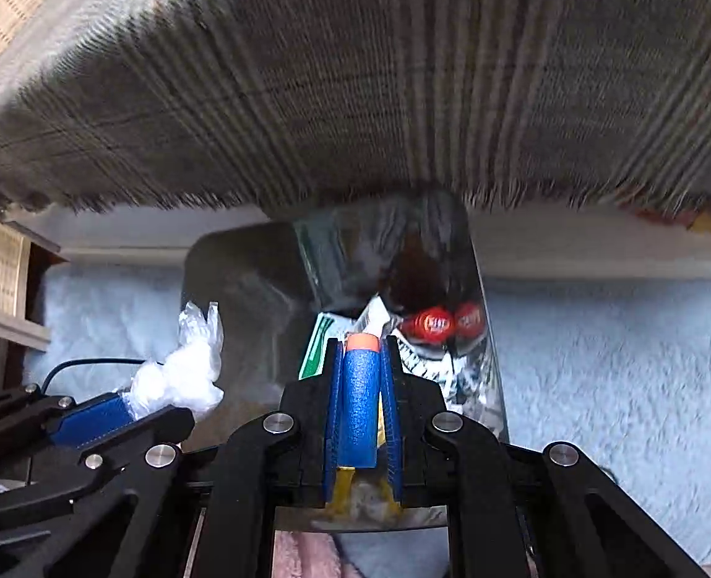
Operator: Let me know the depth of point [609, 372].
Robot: 36.1 cm
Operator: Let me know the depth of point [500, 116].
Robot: 15.4 cm
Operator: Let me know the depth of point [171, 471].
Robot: 6.4 cm
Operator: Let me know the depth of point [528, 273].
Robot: 41.4 cm
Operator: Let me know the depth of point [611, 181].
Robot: 18.3 cm
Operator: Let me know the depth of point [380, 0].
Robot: 10.4 cm
